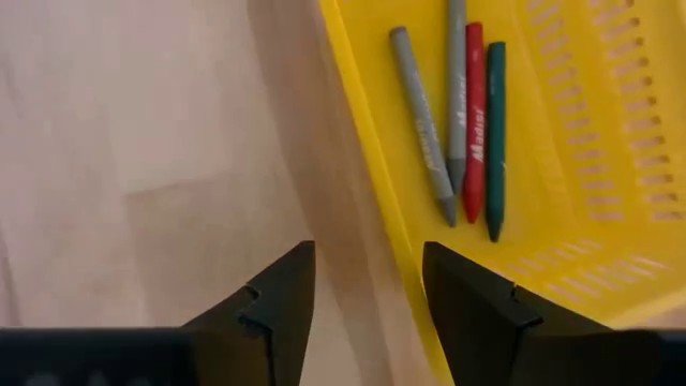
Looking down the gripper's axis, how far ahead of the tips is the yellow bin at (x=592, y=248), in cm? 3.2
Along the gripper's forward direction, how far do the fingertips have left to the red crayon at (x=473, y=193), in cm? 4.2
what in-plane offset gets the end effector aligned with the red crayon at (x=473, y=193) in the wrist cam view
Measure in cm. Count right and down as positive. (+4.5, -0.5)
What is the two-direction offset between the gripper axis and the grey crayon at (x=415, y=95), in cm? Count right and down as positive. (+2.0, -4.3)
Does the yellow bin at (x=592, y=248) appear on the left or right relative to the tool tip? right
How far is the grey crayon at (x=415, y=95) in front of your fingers, counting only the direction they point, in cm? 5.6
